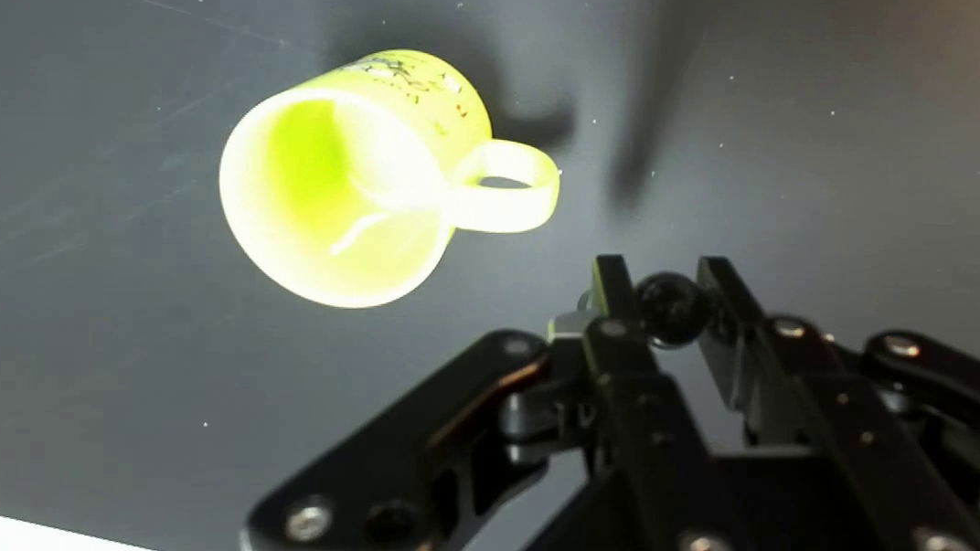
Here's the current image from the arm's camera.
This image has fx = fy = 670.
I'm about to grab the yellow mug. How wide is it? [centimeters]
~8.2 cm
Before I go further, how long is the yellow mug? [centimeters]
~12.0 cm
